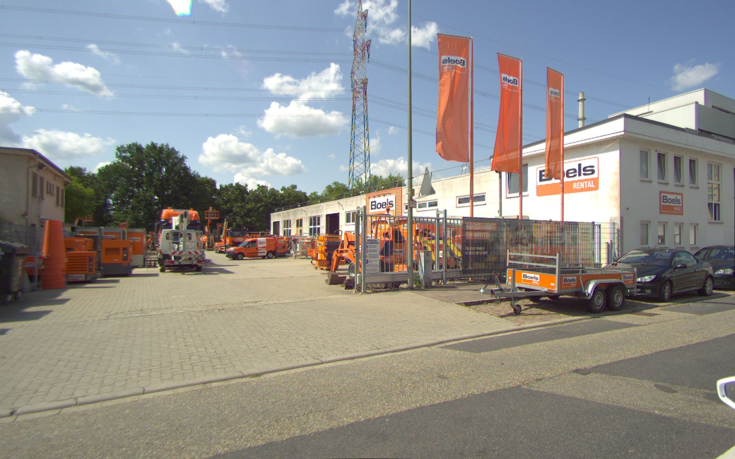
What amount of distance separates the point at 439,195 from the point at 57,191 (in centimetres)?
3080

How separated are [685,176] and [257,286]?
2075 cm

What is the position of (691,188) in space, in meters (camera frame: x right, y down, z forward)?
(15.82, -2.08, 18.59)

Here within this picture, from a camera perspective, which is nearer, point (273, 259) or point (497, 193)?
point (497, 193)

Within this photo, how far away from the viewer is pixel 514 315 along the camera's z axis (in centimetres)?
813

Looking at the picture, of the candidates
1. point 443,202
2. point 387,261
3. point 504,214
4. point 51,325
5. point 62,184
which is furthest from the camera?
point 62,184

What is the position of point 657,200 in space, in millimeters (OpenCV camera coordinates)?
(13115, -1390, 17201)

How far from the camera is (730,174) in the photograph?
21148 mm

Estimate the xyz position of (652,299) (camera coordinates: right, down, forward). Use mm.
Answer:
(7721, 1767, 10315)

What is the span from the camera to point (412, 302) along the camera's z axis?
30.6ft

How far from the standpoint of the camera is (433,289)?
35.8ft

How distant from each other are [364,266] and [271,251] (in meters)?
26.0

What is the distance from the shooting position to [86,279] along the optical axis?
44.9 ft

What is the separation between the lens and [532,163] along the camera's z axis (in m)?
19.2

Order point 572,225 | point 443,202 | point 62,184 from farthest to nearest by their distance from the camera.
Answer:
point 62,184
point 443,202
point 572,225

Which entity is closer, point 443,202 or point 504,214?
point 504,214

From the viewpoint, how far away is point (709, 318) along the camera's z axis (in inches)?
312

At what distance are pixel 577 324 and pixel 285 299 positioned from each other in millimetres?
7190

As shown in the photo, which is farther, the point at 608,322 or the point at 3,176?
the point at 3,176

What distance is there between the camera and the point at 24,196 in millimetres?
22597

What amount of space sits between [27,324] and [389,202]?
24.9m

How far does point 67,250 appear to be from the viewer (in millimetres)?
15537

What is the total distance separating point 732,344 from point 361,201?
29928 millimetres
